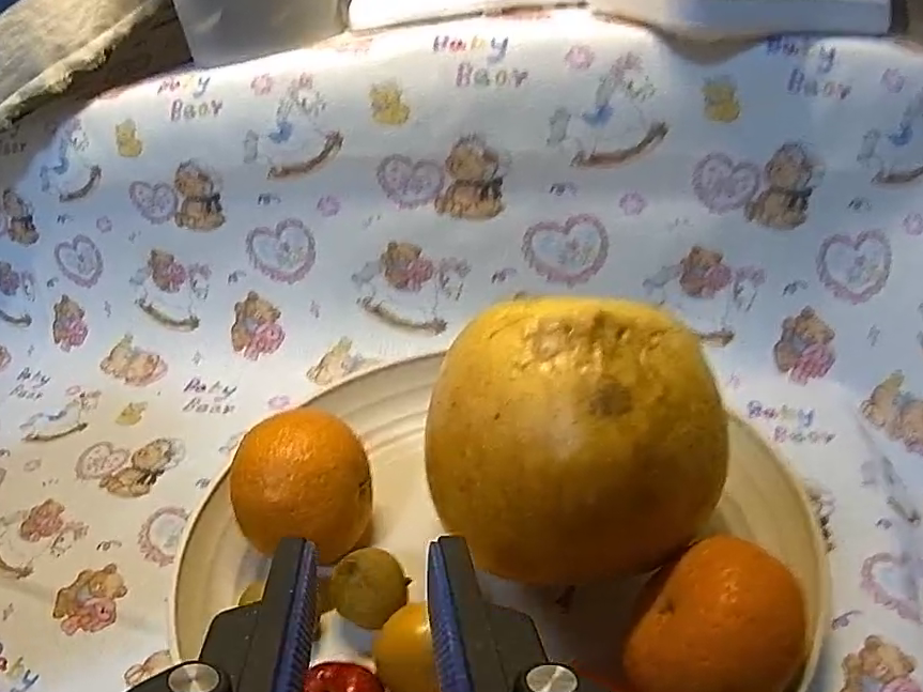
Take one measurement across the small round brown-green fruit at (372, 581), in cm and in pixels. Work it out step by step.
Actual size ≈ 2.3 cm
Opposite edges: (340, 614), (396, 558)
Size in the image = √((396 − 340)² + (614 − 558)²) = 79 px
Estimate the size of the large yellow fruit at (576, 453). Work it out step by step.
Actual size ≈ 6.8 cm
Opposite edges: (576, 298), (576, 581)
Size in the image = 581 − 298 = 283 px
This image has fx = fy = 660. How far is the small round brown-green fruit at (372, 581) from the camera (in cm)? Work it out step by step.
Depth = focal length × actual size ÷ size in the image = 660 × 2.3 ÷ 79 = 19.2 cm
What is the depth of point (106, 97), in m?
0.286
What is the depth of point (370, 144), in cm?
25.9
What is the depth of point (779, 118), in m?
0.201
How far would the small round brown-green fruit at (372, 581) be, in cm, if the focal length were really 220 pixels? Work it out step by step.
Depth = focal length × actual size ÷ size in the image = 220 × 2.3 ÷ 79 = 6.4 cm
